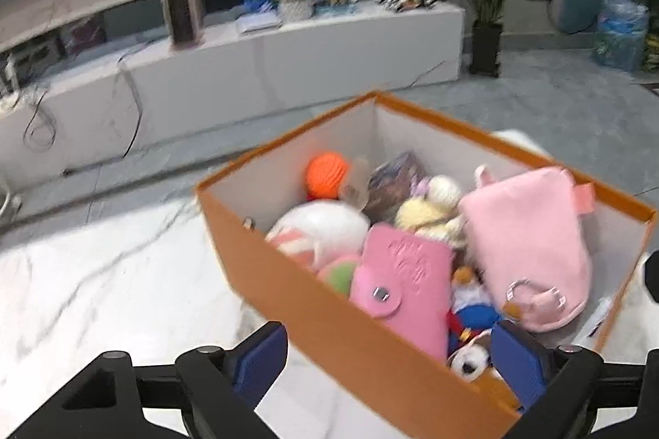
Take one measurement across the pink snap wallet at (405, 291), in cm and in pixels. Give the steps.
Real span ≈ 7.3 cm
Edge pixels: (353, 275), (451, 306)
Span in the image = sqrt((451 - 353)^2 + (306 - 275)^2) = 103 px
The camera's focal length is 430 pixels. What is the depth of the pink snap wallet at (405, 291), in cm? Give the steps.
Depth = focal length * real span / span in the image = 430 * 7.3 / 103 = 30.5 cm
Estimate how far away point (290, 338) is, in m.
0.328
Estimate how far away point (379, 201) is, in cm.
38.5
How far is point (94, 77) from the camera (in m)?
1.106
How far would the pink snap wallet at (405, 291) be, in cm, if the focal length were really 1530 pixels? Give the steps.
Depth = focal length * real span / span in the image = 1530 * 7.3 / 103 = 108.4 cm
